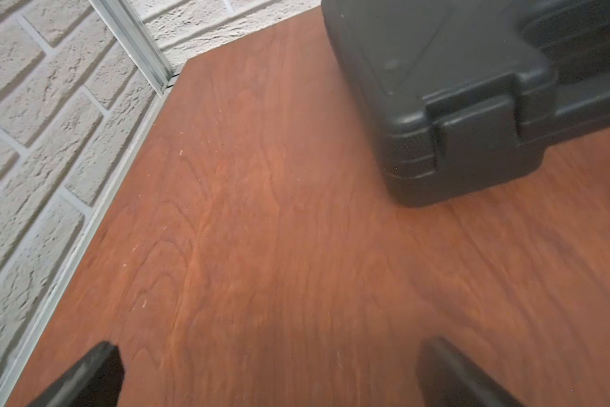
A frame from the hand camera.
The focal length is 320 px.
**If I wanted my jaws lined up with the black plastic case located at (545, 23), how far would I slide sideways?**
Right 127 mm

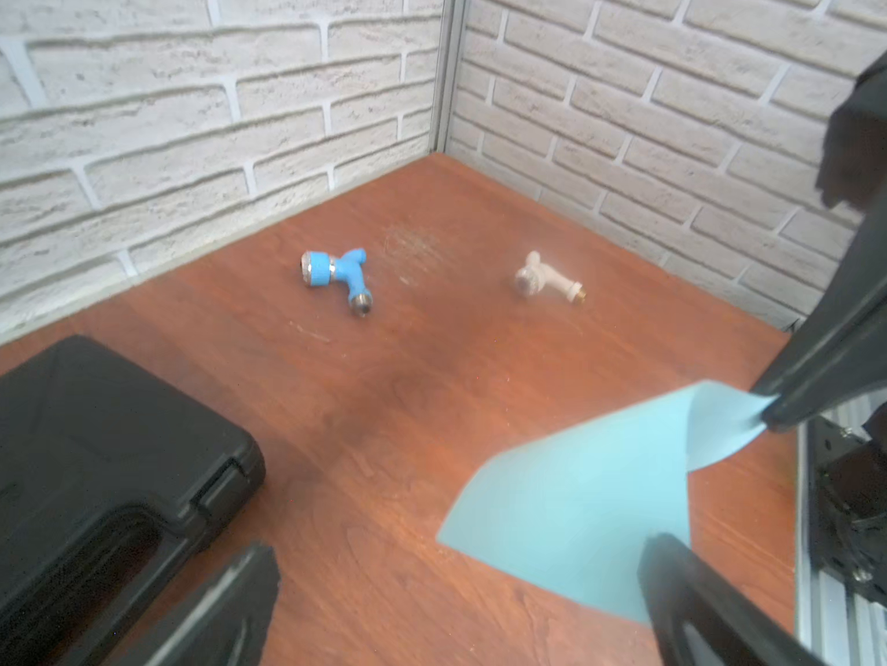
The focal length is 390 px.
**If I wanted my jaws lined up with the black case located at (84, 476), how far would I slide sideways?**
Left 234 mm

